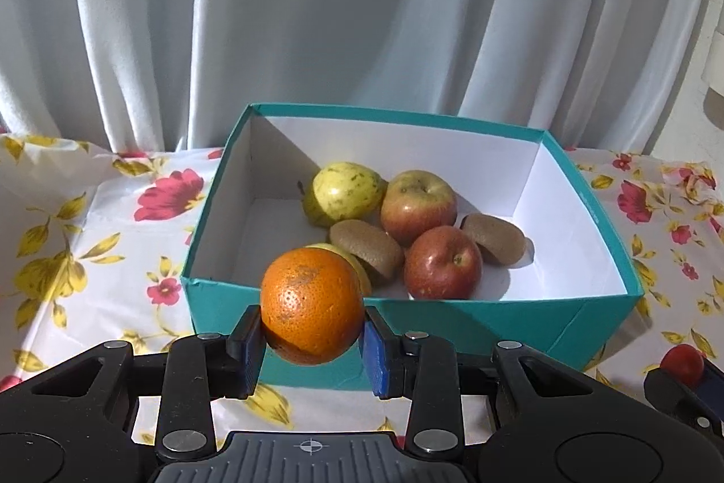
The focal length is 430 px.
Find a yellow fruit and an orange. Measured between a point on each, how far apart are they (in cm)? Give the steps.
Yellow fruit: at (344, 191), depth ≈ 35.9 cm
Orange: at (313, 312), depth ≈ 12.0 cm
Difference in the image plane ≈ 5.5 cm
Depth difference = 35.9 − 12.0 = 23.9 cm
Total distance = √(difference in the image plane² + depth difference²) = √(5.5² + 23.9²) = 24.5 cm
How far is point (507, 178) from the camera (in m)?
0.39
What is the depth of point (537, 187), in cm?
37.1
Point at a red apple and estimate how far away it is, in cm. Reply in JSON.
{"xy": [417, 204], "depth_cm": 34.9}
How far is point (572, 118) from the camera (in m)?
0.54
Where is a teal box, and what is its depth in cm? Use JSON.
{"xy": [572, 309], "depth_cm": 21.0}
